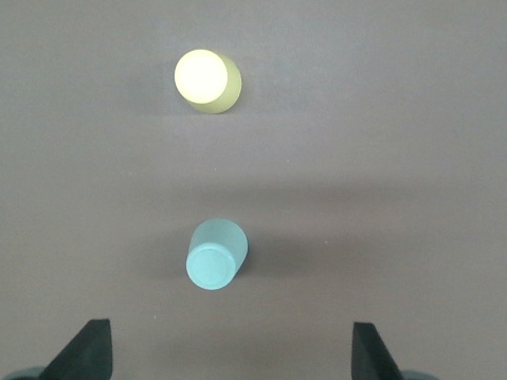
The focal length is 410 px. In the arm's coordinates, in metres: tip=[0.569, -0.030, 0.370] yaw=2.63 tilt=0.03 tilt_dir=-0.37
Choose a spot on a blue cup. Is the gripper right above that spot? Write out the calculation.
Blue cup: pixel (219, 245)
Spot straight below the gripper: (259, 194)
Error right in the picture ≈ -0.043 m
Error up in the picture ≈ -0.046 m
Picture right, in the arm's axes = (cos(yaw), sin(yaw)) = (cos(2.63), sin(2.63)) = (-0.872, 0.490)
Picture up, in the arm's axes = (-sin(yaw), cos(yaw)) = (-0.490, -0.872)
Move = error right × picture right + error up × picture up = -0.043 × (-0.872, 0.490) + (-0.046) × (-0.490, -0.872) = (0.060, 0.019) m
New position = tip + move = (0.569, -0.030) + (0.060, 0.019) = (0.629, -0.011) m
Length of the move = √(0.060² + 0.019²) = 0.063 m
Lined up (within 0.02 m)? 0.063 ≥ 0.02, so no
